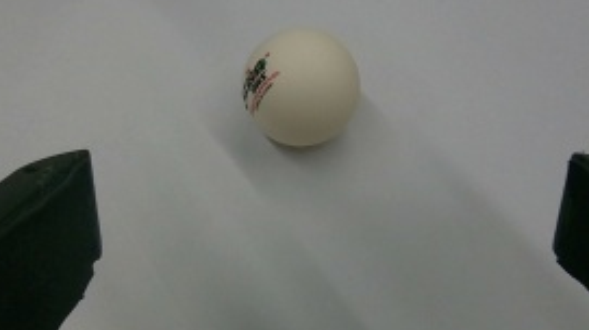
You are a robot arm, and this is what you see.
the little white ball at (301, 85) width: 0.037 metres
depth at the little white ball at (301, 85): 0.143 metres
